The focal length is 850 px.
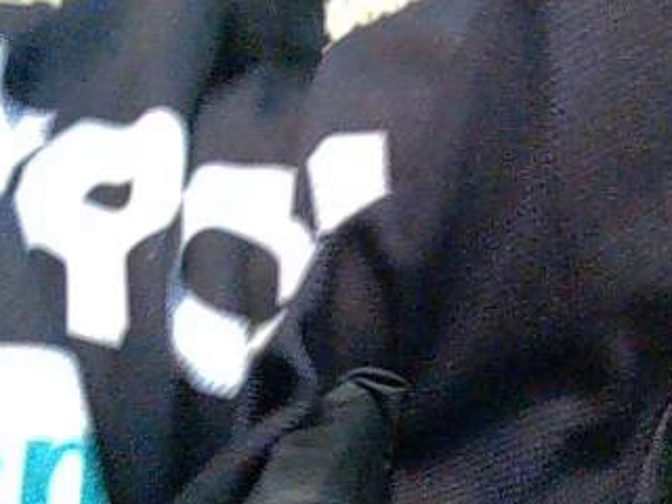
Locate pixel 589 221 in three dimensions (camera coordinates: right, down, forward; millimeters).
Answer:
(30, -4, 97)

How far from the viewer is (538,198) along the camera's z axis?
9.8cm

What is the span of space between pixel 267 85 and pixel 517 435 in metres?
0.083

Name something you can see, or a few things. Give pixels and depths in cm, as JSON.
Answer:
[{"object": "soft black shirt", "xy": [618, 187], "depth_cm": 9.6}]

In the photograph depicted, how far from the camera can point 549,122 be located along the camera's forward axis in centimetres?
9.6

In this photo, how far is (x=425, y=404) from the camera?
105 mm

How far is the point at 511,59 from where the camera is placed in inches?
3.88

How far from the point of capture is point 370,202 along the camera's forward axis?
110mm

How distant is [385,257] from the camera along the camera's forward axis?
0.108m

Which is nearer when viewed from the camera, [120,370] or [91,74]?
[120,370]

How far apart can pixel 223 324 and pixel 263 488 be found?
0.138 feet

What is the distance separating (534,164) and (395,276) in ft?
0.075

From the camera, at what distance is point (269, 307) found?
0.397 ft

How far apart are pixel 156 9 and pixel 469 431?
0.104 meters

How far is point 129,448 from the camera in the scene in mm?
113

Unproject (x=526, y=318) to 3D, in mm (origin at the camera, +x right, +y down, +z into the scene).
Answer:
(23, 8, 101)

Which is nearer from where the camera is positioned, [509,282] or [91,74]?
[509,282]
